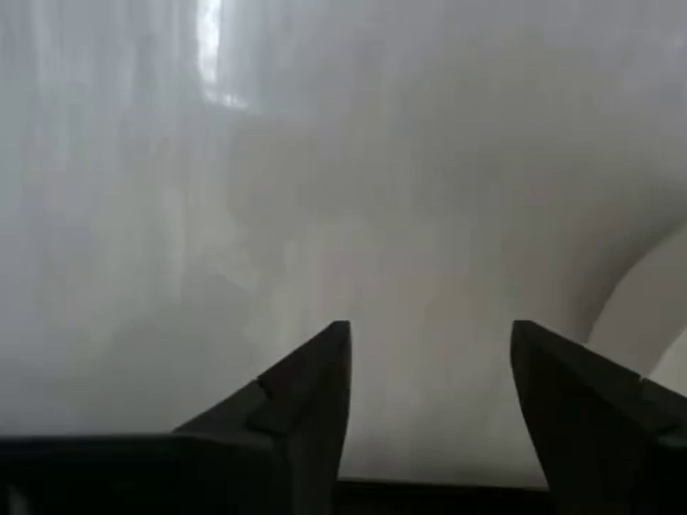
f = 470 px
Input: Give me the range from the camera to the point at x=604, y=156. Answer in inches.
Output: 6.8 inches, roughly.
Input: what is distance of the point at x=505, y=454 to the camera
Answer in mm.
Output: About 230 millimeters.
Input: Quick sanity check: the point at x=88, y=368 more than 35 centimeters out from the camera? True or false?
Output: false
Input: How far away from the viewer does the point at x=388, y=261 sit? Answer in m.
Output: 0.191 meters or so.
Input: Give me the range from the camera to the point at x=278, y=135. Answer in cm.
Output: 17.3 centimeters or so.
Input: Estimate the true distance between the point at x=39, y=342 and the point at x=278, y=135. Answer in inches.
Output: 5.3 inches
